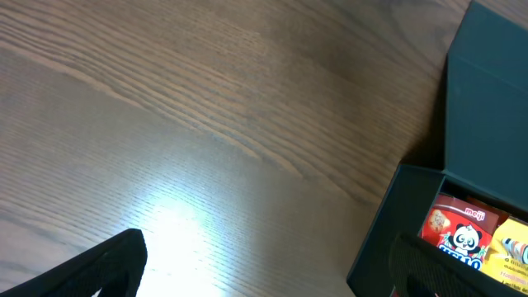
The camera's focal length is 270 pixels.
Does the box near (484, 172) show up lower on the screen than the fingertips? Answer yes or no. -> no
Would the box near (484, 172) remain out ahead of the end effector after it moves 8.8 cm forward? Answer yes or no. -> yes
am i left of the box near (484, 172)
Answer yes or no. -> yes
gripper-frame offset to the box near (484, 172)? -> 24.8 cm to the right, 8.3 cm down, 18.9 cm forward
